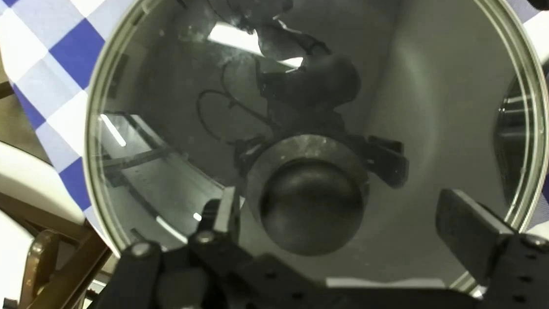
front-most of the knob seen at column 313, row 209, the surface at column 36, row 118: The knob seen at column 313, row 209.
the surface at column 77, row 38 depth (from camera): 29.0 cm.
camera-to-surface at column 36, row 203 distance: 68.4 cm.
